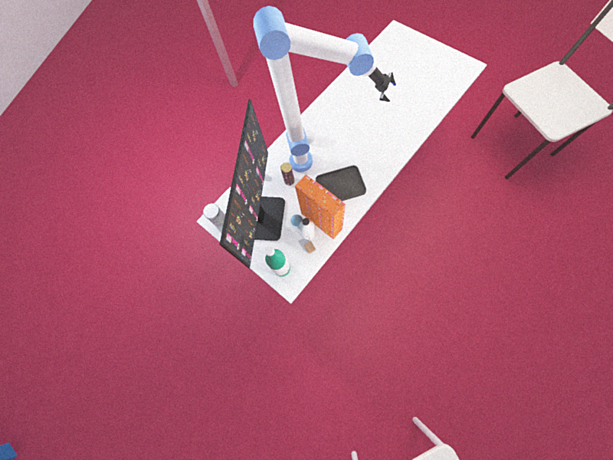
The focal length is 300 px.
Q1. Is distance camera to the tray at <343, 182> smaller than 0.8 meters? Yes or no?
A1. no

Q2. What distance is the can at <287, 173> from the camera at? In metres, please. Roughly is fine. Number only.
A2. 1.3

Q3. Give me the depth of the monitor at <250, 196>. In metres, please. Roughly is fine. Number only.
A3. 1.1

